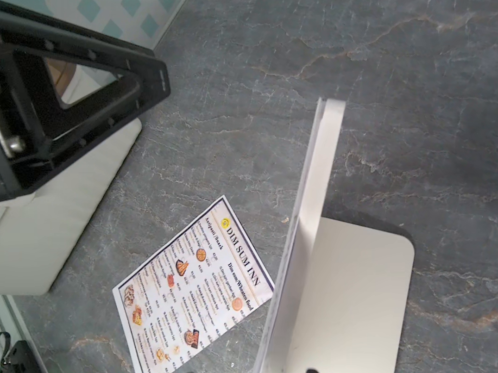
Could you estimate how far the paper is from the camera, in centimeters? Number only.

38.8

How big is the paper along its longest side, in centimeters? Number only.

20.8

